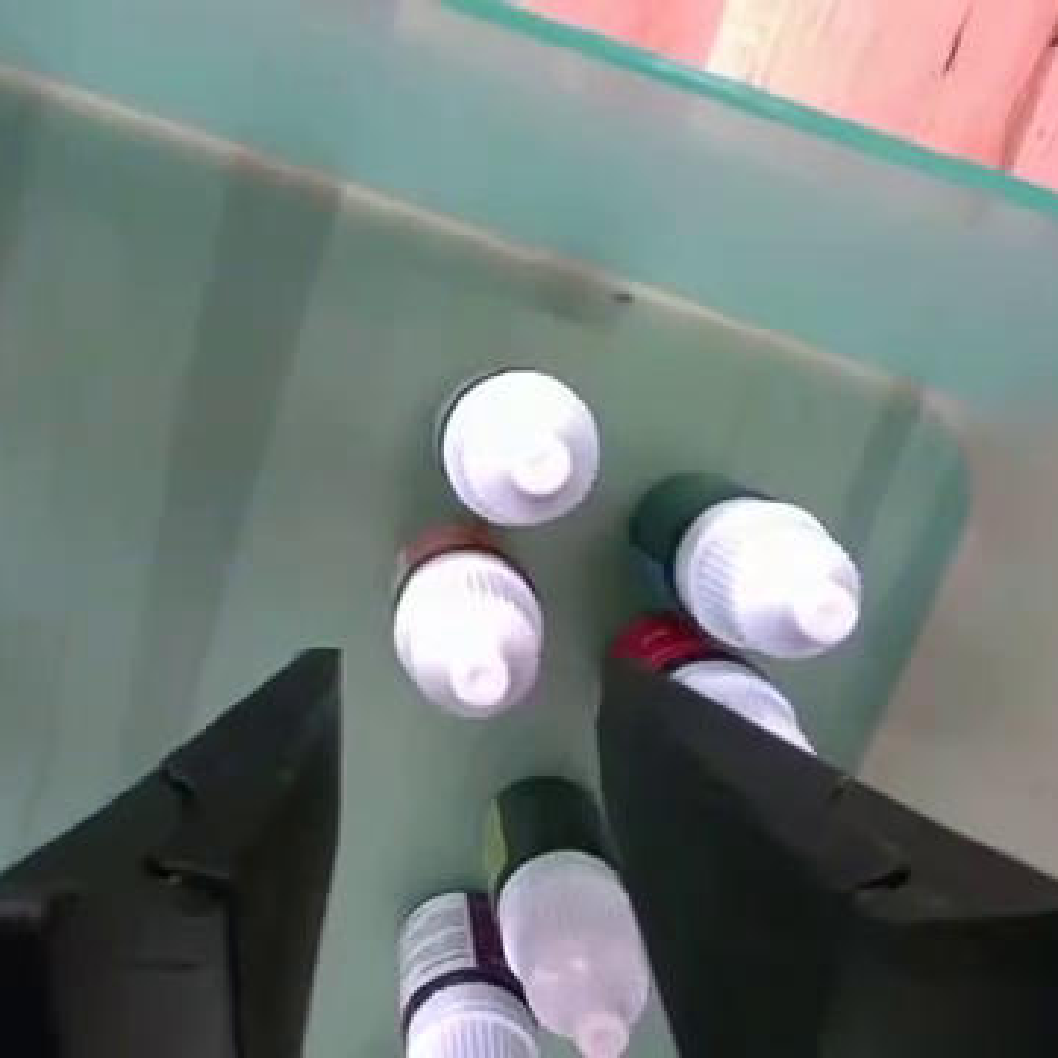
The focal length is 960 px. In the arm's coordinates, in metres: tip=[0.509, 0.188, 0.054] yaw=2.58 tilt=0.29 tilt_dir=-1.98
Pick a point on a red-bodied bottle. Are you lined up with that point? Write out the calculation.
Red-bodied bottle: at (465, 624)
Going straight down, the gripper lands at: (489, 704)
Offset right in the image: about -0.003 m
Offset up in the image: about 0.010 m
Image right, in the arm's axes = (cos(yaw), sin(yaw)) = (cos(2.58), sin(2.58)) = (-0.846, 0.533)
Image up, in the arm's axes = (-sin(yaw), cos(yaw)) = (-0.533, -0.846)
Move = offset right * image right + offset up * image up = -0.003 * (-0.846, 0.533) + 0.010 * (-0.533, -0.846) = (-0.003, -0.010) m
Target = tip + move = (0.509, 0.188) + (-0.003, -0.010) = (0.506, 0.178) m
Distance to move = sqrt((-0.003)^2 + (-0.010)^2) = 0.010 m
Lined up (within 0.02 m)? 0.010 < 0.02, so yes
